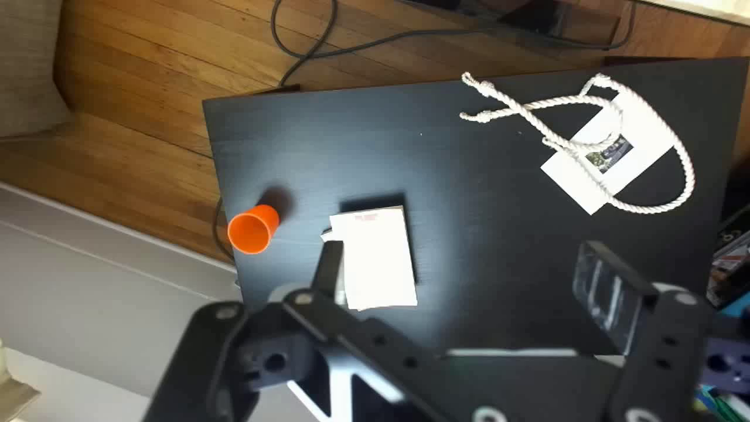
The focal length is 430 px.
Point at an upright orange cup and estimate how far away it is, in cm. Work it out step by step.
Pixel: (252, 230)
Opposite edges: (230, 243), (279, 218)
Apparent span = √((279 - 230)² + (243 - 218)²) = 55 px
Real span ≈ 9.9 cm
Depth = focal length × real span / apparent span = 430 × 9.9 / 55 = 77.4 cm
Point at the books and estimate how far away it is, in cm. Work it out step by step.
Pixel: (378, 261)
Opposite edges: (361, 199), (376, 307)
Apparent span = √((376 - 361)² + (307 - 199)²) = 109 px
Real span ≈ 22.4 cm
Depth = focal length × real span / apparent span = 430 × 22.4 / 109 = 88.4 cm
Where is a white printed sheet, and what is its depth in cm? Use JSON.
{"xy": [641, 126], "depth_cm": 70.6}
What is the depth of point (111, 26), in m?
1.270
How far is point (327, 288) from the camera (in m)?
0.125
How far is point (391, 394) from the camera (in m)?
0.079
